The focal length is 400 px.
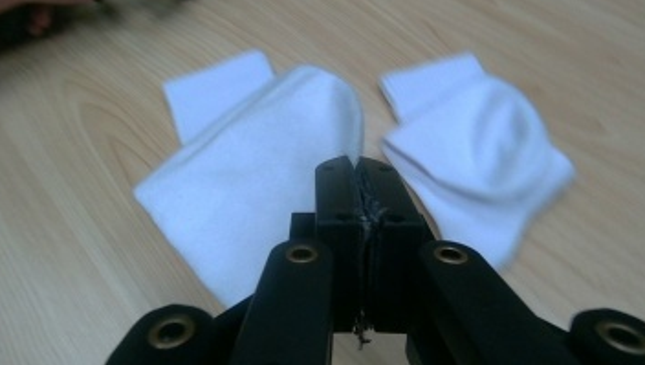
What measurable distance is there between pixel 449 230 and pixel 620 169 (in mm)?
116

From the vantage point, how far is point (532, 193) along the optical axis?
0.715 ft

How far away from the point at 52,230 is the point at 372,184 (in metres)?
0.20

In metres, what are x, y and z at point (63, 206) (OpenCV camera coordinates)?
(-0.146, 0.013, 0.220)

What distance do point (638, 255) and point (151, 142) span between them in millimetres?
277

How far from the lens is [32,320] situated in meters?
0.19

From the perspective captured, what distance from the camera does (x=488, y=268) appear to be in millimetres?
68

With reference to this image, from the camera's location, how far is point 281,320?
0.187ft

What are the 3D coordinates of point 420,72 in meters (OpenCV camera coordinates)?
(0.066, -0.074, 0.267)

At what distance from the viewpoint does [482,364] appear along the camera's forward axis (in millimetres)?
51

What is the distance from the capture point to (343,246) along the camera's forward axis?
0.08 metres

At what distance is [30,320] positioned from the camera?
0.19 metres

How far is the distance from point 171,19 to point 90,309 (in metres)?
0.22

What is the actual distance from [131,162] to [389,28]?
20.3 cm

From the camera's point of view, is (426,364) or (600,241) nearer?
(426,364)

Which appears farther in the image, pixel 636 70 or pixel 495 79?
pixel 636 70

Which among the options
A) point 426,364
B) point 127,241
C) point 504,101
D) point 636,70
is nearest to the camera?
point 426,364

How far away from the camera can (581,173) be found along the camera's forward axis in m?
0.23

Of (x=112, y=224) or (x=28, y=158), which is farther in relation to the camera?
(x=28, y=158)

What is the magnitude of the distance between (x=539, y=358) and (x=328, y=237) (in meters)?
0.04

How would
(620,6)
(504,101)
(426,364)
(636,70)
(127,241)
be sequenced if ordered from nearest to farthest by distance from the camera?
(426,364)
(127,241)
(504,101)
(636,70)
(620,6)

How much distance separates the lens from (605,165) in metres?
0.23

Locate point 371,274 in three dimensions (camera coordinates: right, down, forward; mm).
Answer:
(10, 19, 81)
